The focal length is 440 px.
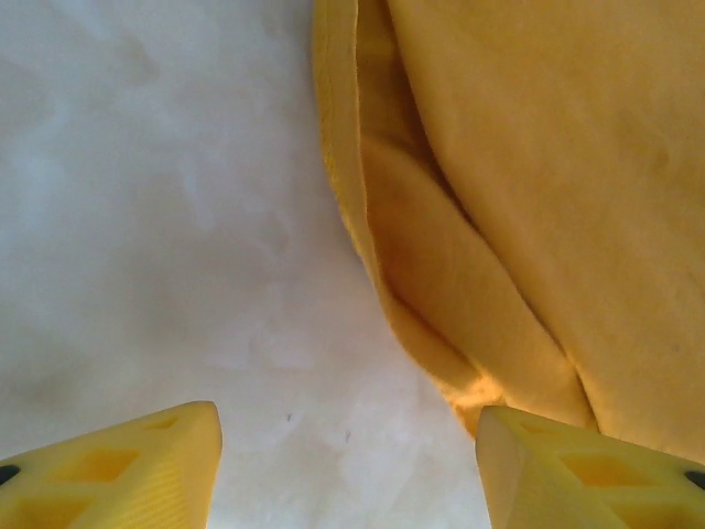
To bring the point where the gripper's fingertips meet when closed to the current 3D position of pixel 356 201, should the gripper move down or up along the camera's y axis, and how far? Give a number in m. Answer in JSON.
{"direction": "up", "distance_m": 0.052}

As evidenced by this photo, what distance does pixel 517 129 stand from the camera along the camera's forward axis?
0.150 metres

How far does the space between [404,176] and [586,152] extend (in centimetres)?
8.7

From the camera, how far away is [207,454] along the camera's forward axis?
0.087 meters

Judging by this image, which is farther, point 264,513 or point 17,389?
point 264,513

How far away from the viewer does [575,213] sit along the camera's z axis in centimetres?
16.0

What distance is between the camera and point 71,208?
10.2cm

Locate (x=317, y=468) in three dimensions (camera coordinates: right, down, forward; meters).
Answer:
(-0.008, 0.061, 0.132)

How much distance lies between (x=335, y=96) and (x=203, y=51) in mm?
36

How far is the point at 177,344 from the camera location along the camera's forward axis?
113 mm

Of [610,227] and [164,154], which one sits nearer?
[164,154]

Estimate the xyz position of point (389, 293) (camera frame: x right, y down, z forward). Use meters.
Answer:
(0.013, 0.007, 0.125)

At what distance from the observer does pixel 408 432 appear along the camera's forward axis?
0.473 ft

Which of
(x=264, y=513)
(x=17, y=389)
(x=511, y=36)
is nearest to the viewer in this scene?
(x=17, y=389)

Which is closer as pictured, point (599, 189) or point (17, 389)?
point (17, 389)

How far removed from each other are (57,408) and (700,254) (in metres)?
0.238

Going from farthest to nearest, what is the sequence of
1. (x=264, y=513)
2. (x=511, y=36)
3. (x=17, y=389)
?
(x=511, y=36), (x=264, y=513), (x=17, y=389)

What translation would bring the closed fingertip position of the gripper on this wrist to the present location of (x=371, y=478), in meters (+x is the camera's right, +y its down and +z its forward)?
(0.008, 0.034, 0.046)

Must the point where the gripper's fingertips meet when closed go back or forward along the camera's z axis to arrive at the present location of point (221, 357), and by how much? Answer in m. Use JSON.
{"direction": "forward", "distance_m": 0.024}

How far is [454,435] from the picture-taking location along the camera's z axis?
0.152 m

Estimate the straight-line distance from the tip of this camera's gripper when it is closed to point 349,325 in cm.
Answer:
4.3

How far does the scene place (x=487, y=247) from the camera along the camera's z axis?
0.127m

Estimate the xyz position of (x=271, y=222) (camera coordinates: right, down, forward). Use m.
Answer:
(-0.021, -0.013, 0.121)

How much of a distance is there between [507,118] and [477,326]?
0.245ft

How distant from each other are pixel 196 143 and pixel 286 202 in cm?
2.8

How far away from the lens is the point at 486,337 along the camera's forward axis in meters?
0.120

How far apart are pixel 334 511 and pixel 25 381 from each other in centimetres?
9.4
